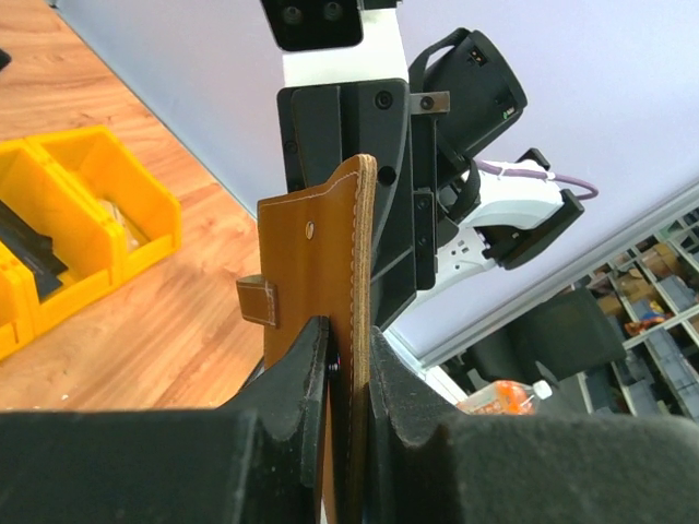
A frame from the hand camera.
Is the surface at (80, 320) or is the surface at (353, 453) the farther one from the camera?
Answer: the surface at (80, 320)
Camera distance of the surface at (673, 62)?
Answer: 69.9 cm
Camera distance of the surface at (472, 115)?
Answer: 27.7 cm
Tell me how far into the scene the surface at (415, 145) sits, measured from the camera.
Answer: 23.2 cm
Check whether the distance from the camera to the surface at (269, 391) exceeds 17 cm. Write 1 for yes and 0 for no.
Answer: 0
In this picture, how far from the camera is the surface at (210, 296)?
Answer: 67.7 cm
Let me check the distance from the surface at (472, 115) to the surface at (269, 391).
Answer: 23.6 cm
